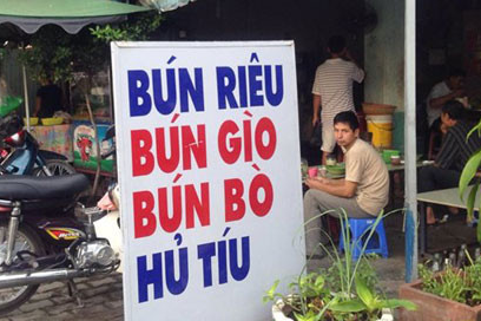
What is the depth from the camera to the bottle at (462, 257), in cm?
358.4
